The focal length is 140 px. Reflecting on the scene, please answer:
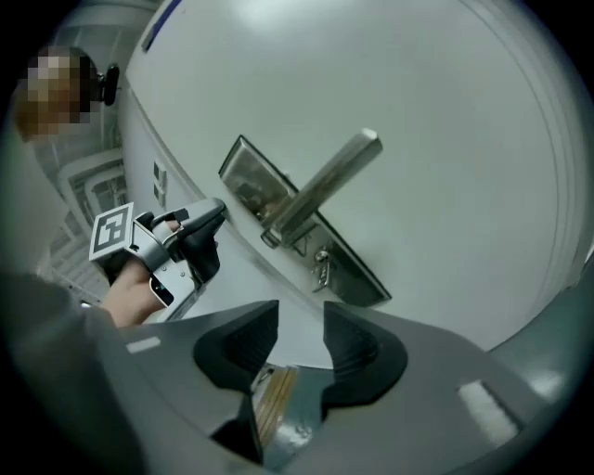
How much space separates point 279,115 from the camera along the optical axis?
13.2 centimetres

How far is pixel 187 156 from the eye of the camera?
7.48 inches

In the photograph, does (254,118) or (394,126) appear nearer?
(394,126)

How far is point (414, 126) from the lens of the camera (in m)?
0.098

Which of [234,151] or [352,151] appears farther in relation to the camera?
[234,151]

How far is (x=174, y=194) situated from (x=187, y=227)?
1.270 feet

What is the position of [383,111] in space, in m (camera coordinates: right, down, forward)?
(0.082, -0.121, 0.101)

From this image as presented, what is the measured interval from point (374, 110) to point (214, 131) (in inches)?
8.19

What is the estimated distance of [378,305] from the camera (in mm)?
214

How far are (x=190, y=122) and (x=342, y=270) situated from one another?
34.2 centimetres

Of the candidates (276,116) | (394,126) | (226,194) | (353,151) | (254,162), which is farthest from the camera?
(226,194)

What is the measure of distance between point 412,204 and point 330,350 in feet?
0.553

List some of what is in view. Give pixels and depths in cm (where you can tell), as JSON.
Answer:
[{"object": "lever handle", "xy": [320, 186]}, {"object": "key", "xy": [322, 270], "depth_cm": 19.8}]

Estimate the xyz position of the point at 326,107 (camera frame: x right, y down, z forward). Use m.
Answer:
(0.026, -0.131, 0.116)

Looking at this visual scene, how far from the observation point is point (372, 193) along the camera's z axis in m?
0.143

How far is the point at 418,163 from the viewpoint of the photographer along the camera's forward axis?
113 mm

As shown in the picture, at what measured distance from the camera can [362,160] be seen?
0.276 feet

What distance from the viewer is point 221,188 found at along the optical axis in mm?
199
